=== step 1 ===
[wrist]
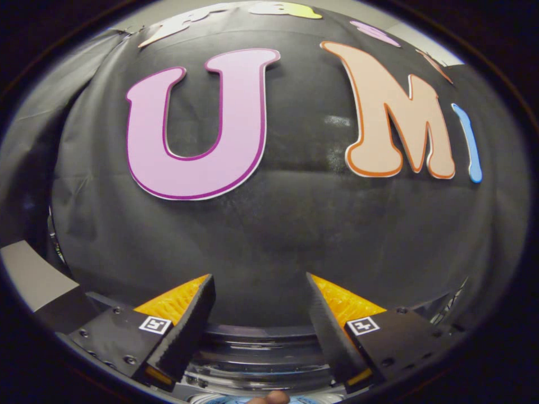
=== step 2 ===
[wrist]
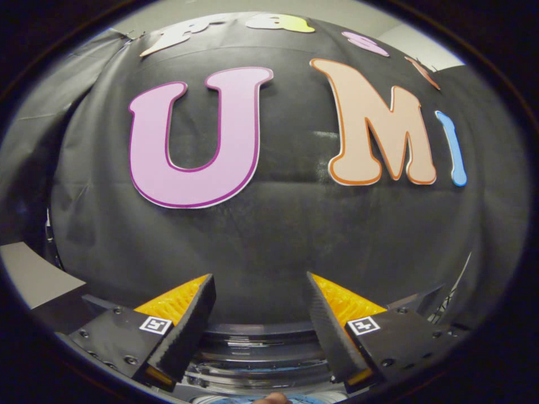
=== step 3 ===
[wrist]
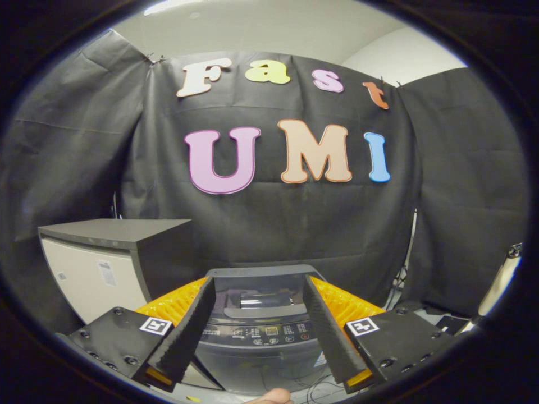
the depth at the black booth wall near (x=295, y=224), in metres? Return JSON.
{"answer_m": 0.701}
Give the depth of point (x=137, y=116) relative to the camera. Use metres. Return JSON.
{"answer_m": 0.610}
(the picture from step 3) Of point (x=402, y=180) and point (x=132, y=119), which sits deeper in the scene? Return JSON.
{"answer": "point (x=402, y=180)"}
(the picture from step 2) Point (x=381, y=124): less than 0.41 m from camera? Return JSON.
{"answer": true}
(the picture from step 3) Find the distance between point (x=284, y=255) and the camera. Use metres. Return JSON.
{"answer_m": 0.707}
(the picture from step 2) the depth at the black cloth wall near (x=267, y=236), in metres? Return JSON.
{"answer_m": 0.298}
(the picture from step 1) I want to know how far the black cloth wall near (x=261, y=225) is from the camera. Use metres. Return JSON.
{"answer_m": 0.281}
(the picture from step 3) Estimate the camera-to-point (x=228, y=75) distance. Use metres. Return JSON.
{"answer_m": 0.672}
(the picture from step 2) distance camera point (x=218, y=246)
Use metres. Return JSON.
{"answer_m": 0.300}
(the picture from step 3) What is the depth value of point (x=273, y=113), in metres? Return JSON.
{"answer_m": 0.678}
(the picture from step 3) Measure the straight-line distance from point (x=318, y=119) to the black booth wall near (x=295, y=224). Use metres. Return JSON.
{"answer_m": 0.523}
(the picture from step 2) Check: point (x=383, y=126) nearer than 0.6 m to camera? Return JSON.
{"answer": true}
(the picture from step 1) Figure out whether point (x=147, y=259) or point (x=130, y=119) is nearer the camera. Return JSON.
{"answer": "point (x=130, y=119)"}
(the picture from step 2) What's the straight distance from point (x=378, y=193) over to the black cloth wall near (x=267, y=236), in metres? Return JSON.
{"answer_m": 0.218}
